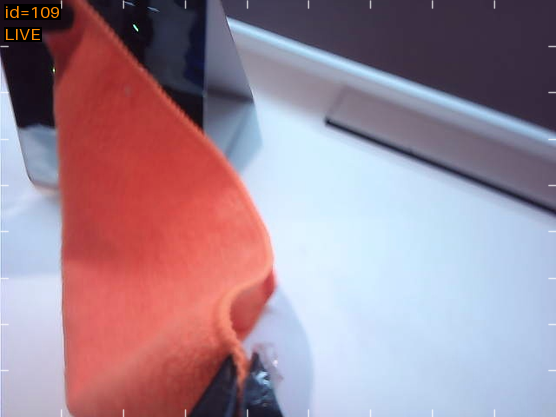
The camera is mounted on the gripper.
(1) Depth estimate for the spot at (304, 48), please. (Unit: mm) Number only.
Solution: 623
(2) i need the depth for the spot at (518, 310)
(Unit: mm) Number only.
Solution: 392
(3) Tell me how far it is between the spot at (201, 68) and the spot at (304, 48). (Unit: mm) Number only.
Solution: 307
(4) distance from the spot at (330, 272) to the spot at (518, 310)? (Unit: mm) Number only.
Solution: 188
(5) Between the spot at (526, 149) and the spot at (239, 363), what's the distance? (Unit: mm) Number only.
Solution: 581
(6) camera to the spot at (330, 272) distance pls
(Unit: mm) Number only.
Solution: 399
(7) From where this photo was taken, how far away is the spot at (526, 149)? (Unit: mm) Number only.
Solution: 543
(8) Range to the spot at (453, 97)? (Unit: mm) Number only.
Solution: 569
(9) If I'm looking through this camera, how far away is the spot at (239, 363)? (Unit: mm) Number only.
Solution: 90
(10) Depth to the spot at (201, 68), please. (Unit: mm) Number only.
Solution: 363
